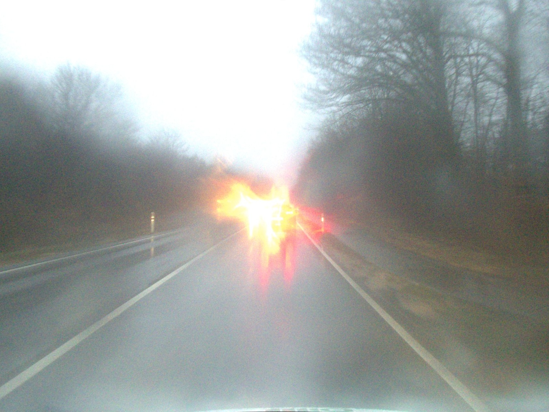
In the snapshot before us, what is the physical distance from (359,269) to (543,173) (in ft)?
26.4

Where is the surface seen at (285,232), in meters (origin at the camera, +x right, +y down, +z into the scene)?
(0.51, 1.13, 24.60)

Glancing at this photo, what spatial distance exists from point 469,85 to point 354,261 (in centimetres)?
834

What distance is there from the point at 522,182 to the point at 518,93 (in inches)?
141

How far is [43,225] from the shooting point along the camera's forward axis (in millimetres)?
26462

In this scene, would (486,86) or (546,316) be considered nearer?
(546,316)

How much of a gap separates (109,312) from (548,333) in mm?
5471

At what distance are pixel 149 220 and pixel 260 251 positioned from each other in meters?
8.22

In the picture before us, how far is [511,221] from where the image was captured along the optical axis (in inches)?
677

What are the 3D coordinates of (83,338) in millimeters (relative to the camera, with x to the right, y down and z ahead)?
(-2180, 1438, 6352)

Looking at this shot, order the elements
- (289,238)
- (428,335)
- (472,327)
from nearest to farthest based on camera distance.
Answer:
(428,335) < (472,327) < (289,238)

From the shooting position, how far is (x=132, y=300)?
343 inches

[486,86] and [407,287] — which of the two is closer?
[407,287]

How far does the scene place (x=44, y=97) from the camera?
3622 cm

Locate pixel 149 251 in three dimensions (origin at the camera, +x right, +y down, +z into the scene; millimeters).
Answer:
(-6720, 2363, 29988)

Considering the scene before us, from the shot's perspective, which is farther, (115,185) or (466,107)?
(115,185)

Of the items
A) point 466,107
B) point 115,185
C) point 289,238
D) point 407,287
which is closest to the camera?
point 407,287

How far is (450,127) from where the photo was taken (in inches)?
1182

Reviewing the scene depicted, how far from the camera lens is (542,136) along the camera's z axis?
16.9m

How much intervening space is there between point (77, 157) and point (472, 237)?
72.4 ft

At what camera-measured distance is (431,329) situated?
23.1ft

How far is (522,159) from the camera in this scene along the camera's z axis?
19.7 m

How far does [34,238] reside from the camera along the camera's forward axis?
82.9 feet
